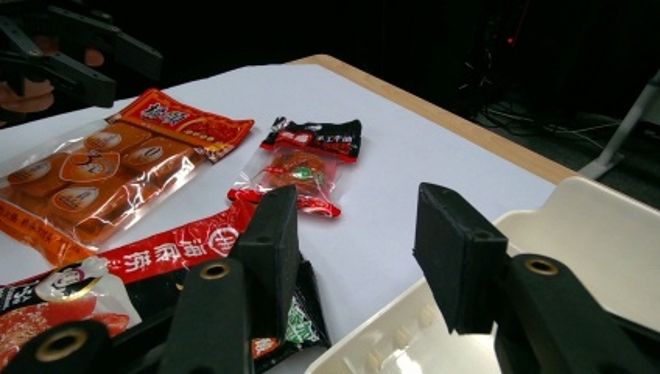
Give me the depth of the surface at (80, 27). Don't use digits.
Two hundred seventy-two millimetres

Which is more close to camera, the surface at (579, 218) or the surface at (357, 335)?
The surface at (357, 335)

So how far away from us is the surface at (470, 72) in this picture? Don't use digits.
One thousand six hundred ninety-five millimetres

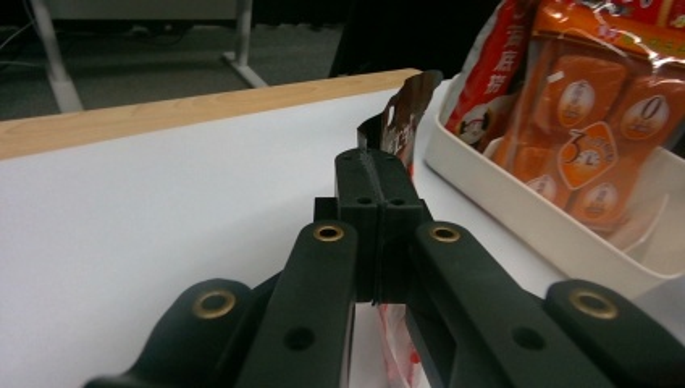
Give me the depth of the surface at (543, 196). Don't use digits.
Three hundred eleven millimetres

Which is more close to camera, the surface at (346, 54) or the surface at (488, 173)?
The surface at (488, 173)

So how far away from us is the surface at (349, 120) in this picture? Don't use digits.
Four hundred one millimetres

